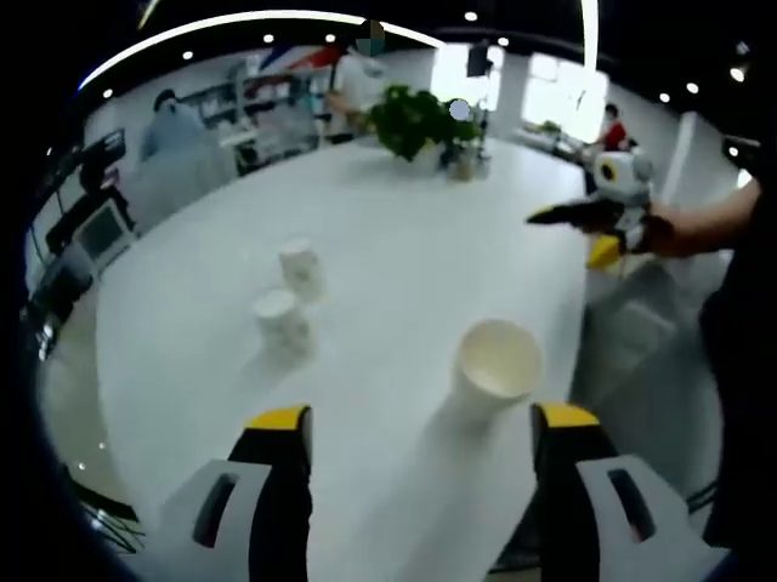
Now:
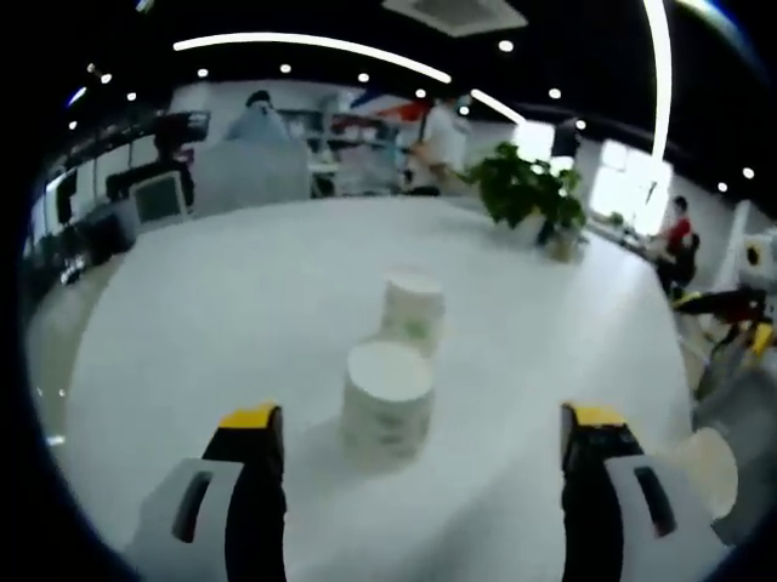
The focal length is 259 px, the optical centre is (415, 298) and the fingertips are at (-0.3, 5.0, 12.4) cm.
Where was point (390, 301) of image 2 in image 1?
[282, 264]
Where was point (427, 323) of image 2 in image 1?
[307, 270]
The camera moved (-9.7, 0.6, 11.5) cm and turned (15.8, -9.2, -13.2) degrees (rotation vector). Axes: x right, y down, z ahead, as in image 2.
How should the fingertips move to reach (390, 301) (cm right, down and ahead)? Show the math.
Match in image 1: (282, 264)
Lens distortion: too large to triangulate
Depth ≈ 22.5 cm
Right of the camera = (x - centre x) × depth / focal length = (390 - 415) × 22.5 / 259 = -2.2 cm
Down from the camera = (y - centre y) × depth / focal length = (301 - 298) × 22.5 / 259 = 0.3 cm
Offset = (right, down, depth) - fingertips = (-2.2, 0.3, 22.5) - (-0.3, 5.0, 12.4) = (-1.9, -4.7, 10.1) cm
Would closing now pinch that exact spot? no
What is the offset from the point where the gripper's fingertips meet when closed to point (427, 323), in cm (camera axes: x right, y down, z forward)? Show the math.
Match in image 1: (307, 270)
Lens distortion: too large to triangulate
Depth ≈ 22.7 cm
Right of the camera = (x - centre x) × depth / focal length = (427 - 415) × 22.7 / 259 = 1.1 cm
Down from the camera = (y - centre y) × depth / focal length = (323 - 298) × 22.7 / 259 = 2.2 cm
Offset = (right, down, depth) - fingertips = (1.1, 2.2, 22.7) - (-0.3, 5.0, 12.4) = (1.4, -2.8, 10.3) cm
Would closing now pinch that exact spot? no
